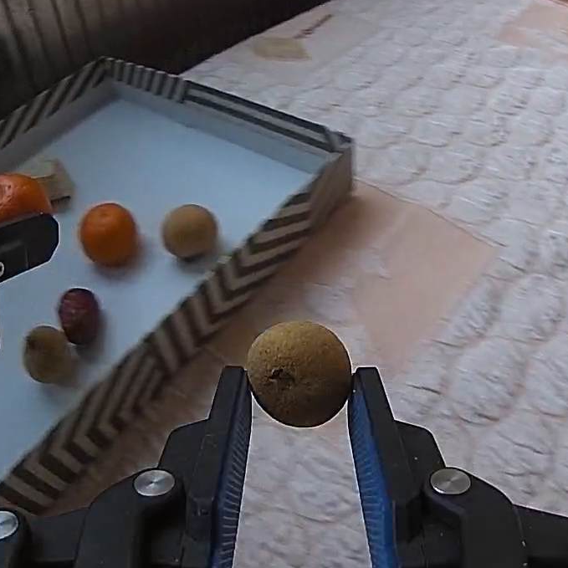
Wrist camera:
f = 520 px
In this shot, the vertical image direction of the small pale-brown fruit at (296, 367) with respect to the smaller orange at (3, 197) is down.
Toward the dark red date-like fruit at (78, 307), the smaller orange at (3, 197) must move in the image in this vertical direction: down.
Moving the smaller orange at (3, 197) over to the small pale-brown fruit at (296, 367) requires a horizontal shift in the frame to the right.
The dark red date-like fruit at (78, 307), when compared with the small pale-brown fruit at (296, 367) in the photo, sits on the left.
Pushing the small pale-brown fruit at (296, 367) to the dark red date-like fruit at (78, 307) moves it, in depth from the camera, farther
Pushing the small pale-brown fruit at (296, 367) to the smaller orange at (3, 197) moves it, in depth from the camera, farther
